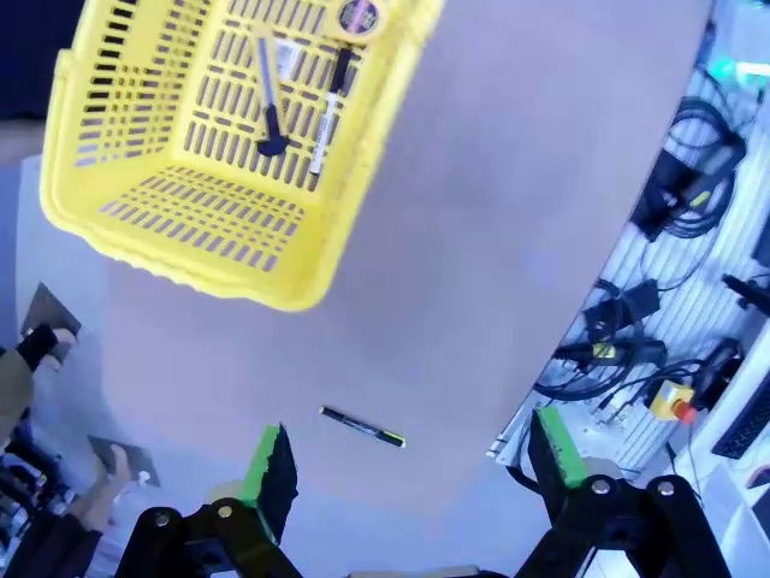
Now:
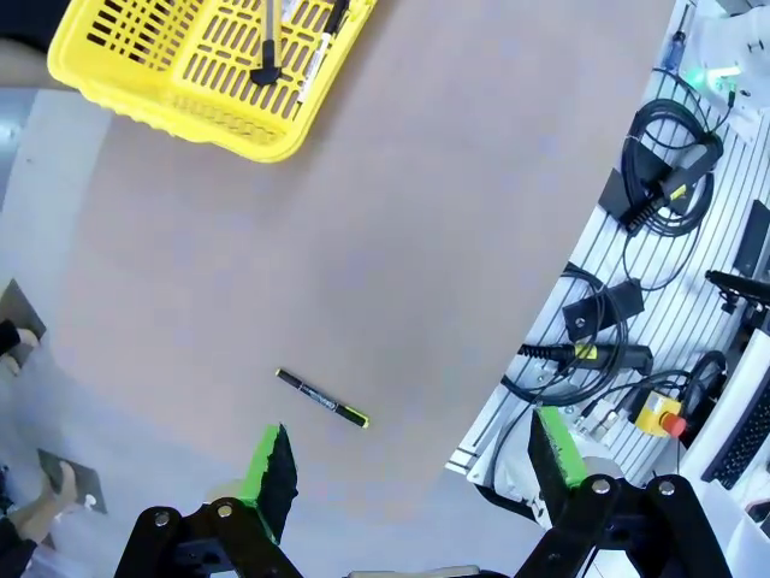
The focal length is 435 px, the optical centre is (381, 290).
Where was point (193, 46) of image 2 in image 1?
[188, 114]
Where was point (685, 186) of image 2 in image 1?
[706, 192]
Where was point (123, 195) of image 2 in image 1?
hidden
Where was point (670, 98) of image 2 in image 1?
[697, 95]
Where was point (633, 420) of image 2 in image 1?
[648, 405]
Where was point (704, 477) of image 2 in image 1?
[714, 450]
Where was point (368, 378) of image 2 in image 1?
[403, 408]
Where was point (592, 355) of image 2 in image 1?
[610, 354]
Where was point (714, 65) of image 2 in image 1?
[744, 58]
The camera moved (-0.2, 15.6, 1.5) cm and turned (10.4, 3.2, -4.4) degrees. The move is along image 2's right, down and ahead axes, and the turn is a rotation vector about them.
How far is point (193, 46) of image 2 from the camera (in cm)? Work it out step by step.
In image 1: (188, 114)
Lens distortion: too large to triangulate
Depth by eye ≈ 42.6 cm
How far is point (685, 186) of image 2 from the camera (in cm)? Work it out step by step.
In image 1: (706, 192)
Lens distortion: too large to triangulate
Depth by eye ≈ 57.6 cm
